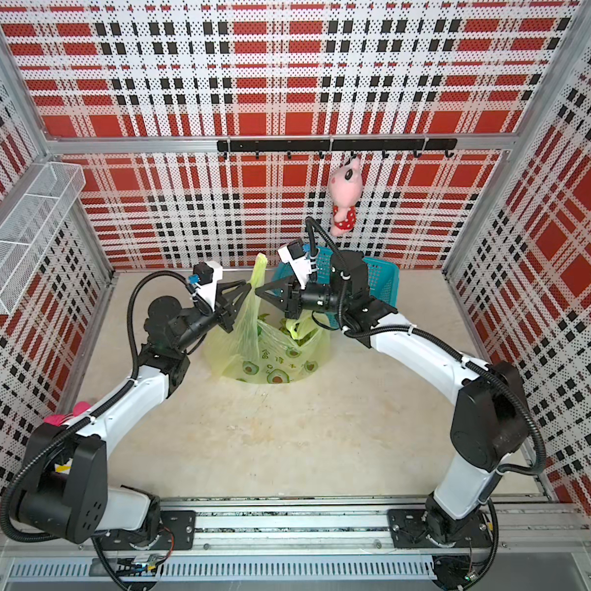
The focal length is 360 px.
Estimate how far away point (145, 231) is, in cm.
116.0
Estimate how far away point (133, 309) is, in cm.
67.8
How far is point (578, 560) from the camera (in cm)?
72.1
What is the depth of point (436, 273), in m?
1.257
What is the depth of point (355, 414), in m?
0.915
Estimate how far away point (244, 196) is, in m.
1.068
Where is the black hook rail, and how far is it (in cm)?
(288, 146), 89.7 cm
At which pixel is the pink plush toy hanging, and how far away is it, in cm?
(345, 179), 92.0 cm
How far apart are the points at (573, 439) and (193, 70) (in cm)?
115.9
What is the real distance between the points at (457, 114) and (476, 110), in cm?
4.6
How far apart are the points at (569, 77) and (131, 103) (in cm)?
97.9
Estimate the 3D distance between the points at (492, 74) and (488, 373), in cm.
71.8
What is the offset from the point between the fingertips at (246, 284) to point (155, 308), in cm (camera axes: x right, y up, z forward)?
-15.0, -5.0, -14.0
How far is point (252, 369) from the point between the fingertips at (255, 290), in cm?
22.8
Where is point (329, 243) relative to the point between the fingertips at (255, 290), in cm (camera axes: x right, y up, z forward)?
12.3, 7.0, -18.1
